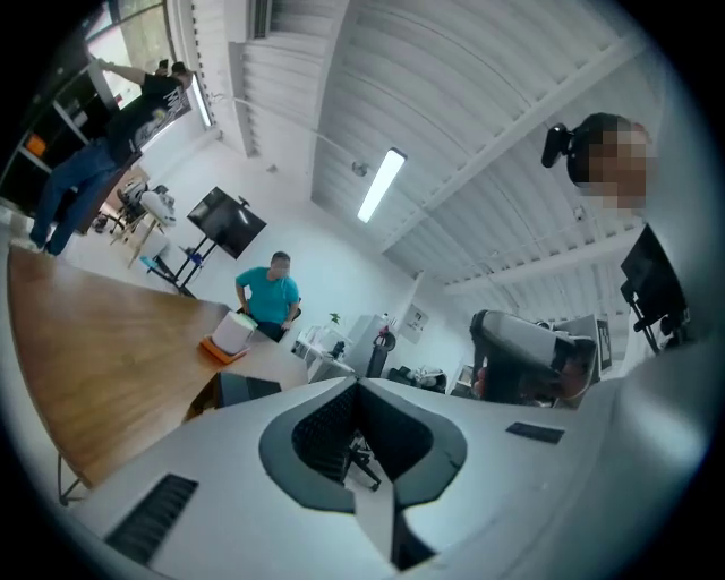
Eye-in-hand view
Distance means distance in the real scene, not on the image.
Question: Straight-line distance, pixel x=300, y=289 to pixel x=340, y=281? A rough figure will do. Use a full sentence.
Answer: A string stretched from pixel x=300, y=289 to pixel x=340, y=281 would measure 69 centimetres.

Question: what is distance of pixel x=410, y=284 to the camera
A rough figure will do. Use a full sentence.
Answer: The estimated depth of pixel x=410, y=284 from the camera is 345 centimetres.

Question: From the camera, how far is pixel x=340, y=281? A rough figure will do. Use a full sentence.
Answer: In this image, the depth of pixel x=340, y=281 is roughly 295 centimetres.

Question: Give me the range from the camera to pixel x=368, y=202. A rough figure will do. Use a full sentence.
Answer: The distance between the lens and pixel x=368, y=202 is 205 centimetres.

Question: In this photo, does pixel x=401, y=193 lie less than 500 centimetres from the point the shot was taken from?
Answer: Yes.

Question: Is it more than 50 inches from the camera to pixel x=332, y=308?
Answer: Yes.

